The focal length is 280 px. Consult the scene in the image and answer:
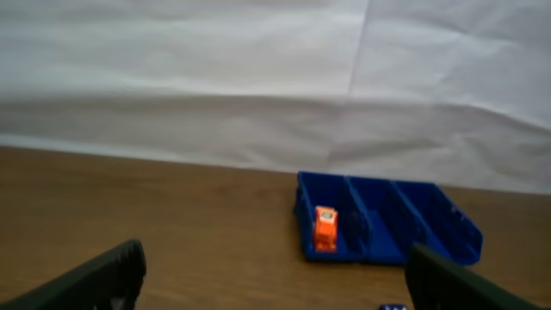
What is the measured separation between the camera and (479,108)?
643 millimetres

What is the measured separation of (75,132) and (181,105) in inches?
10.28

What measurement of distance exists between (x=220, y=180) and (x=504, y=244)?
2.025 ft

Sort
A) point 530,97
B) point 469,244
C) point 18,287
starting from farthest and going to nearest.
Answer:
point 530,97
point 469,244
point 18,287

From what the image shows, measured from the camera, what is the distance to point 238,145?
0.664m

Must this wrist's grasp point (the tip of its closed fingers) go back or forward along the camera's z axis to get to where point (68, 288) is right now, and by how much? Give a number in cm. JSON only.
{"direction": "back", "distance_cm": 2.9}

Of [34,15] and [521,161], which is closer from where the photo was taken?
[34,15]

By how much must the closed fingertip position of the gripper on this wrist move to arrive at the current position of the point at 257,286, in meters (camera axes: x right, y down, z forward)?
(-0.018, 0.157, 0.315)

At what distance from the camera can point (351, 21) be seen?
0.548 metres

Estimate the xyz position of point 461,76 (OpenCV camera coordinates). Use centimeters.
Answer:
(42.2, -17.5, 60.7)

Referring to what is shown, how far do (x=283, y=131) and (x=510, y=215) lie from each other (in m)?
0.593

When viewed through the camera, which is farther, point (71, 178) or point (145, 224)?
point (71, 178)

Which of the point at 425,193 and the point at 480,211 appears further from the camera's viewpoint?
the point at 480,211

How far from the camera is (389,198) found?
1.849ft

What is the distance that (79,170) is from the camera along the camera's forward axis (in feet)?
1.966

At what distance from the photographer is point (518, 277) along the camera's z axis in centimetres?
49.7

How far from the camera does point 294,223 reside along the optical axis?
0.546 meters

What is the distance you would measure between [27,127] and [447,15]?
93.6cm

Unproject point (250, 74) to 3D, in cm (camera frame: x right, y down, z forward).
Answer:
(-4.1, -17.2, 59.0)

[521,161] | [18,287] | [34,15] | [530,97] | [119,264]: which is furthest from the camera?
[521,161]

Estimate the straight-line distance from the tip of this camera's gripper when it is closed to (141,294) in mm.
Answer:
363

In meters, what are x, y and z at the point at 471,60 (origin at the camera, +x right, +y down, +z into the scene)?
(0.433, -0.204, 0.593)

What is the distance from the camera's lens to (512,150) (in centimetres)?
70.8

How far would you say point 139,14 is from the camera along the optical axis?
21.31 inches

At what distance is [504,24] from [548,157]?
405 millimetres

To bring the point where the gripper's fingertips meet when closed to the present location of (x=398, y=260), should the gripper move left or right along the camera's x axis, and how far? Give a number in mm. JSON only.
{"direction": "right", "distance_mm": 213}
